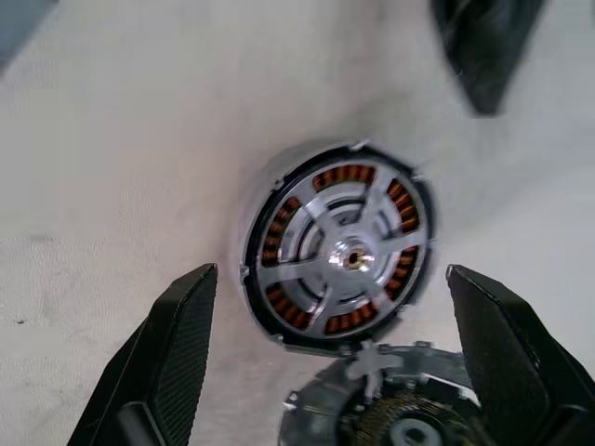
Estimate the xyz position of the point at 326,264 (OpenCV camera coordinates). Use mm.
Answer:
(13, 16, 143)

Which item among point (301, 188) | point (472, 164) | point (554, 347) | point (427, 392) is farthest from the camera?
point (472, 164)

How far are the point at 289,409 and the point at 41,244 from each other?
0.357 feet

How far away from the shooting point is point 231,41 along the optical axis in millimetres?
147

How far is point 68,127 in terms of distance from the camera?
0.132 metres

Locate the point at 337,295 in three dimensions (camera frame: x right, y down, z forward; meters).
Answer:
(0.018, 0.029, 0.147)

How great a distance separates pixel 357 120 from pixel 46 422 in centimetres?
18.8

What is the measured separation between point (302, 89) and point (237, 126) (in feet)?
0.114

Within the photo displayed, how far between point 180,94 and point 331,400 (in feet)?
0.405

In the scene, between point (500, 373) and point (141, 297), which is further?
point (141, 297)

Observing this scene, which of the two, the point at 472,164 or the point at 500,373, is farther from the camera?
the point at 472,164

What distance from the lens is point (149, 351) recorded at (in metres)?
0.069

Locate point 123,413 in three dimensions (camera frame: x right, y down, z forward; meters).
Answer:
(-0.028, 0.031, 0.059)

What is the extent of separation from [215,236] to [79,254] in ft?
0.175

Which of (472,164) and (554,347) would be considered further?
(472,164)

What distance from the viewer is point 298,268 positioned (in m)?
0.141

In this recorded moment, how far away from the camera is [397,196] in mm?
147

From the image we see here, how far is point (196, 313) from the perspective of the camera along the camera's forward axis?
87 mm

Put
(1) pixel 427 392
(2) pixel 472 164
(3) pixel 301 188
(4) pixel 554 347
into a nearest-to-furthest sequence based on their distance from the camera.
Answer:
(4) pixel 554 347 < (1) pixel 427 392 < (3) pixel 301 188 < (2) pixel 472 164

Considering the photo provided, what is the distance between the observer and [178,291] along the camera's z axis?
87mm

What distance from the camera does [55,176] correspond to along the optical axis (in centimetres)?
13.4

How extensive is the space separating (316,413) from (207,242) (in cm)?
8.1

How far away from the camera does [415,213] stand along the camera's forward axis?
0.494 feet
